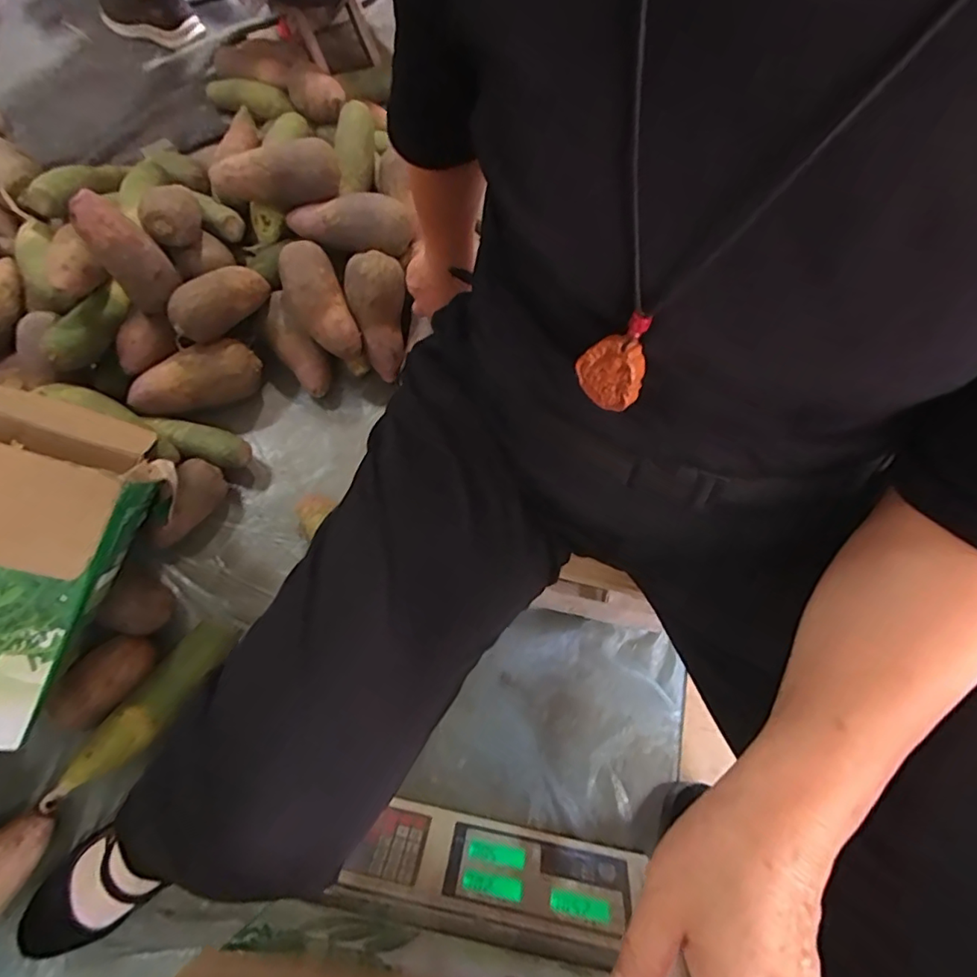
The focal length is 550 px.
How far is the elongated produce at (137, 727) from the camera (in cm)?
59.3
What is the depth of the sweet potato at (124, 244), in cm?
68.1
